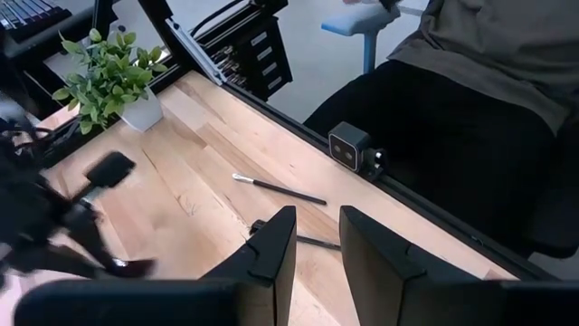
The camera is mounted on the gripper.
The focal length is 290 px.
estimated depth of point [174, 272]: 345 mm.
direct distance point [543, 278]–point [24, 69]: 1162 mm.
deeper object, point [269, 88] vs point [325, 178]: Point [269, 88].
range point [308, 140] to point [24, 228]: 318 mm.
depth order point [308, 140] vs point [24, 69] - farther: Point [24, 69].
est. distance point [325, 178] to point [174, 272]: 214 mm.
